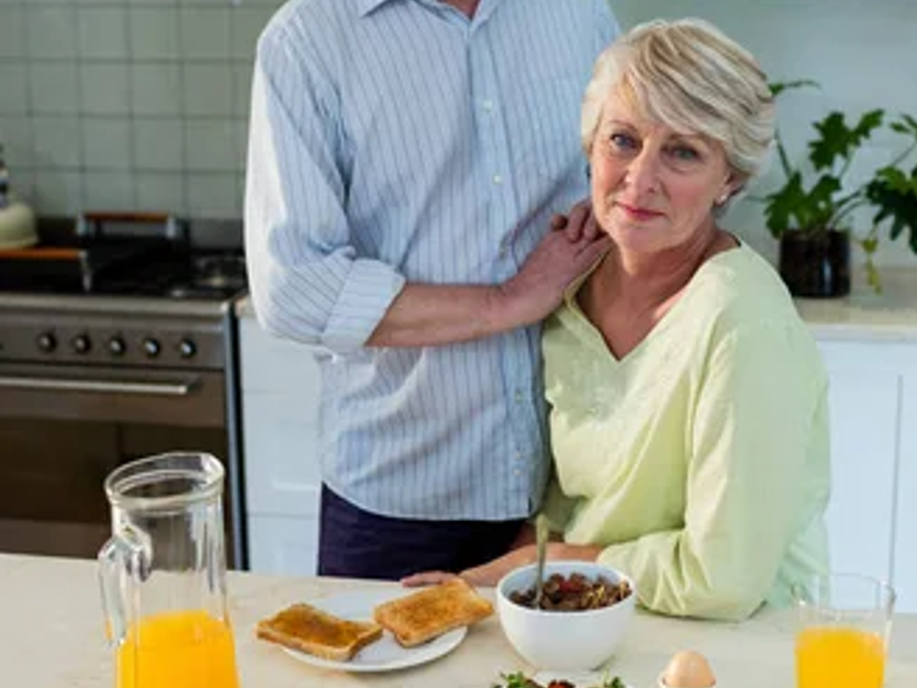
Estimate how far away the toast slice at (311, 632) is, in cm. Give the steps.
Endpoints: (262, 619), (364, 648)
Real size ≈ 10.5 cm
Apparent size = √((364 - 262)² + (648 - 619)²) = 106 px
Focal length ≈ 1510 px
Depth = focal length · real size / apparent size = 1510 · 10.5 / 106 = 149.6 cm
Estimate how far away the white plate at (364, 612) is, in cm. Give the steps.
Endpoints: (277, 644), (461, 642)
Real size ≈ 18.0 cm
Apparent size = √((461 - 277)² + (644 - 642)²) = 184 px
Depth = focal length · real size / apparent size = 1510 · 18.0 / 184 = 147.7 cm
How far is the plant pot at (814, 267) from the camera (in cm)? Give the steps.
Endpoints: (778, 263), (851, 263)
Real size ≈ 14.6 cm
Apparent size = 851 - 778 = 73 px
Depth = focal length · real size / apparent size = 1510 · 14.6 / 73 = 302.0 cm
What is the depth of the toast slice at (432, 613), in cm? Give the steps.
Endpoints: (379, 630), (479, 593)
Real size ≈ 10.9 cm
Apparent size = √((479 - 379)² + (630 - 593)²) = 107 px
Depth = focal length · real size / apparent size = 1510 · 10.9 / 107 = 153.8 cm
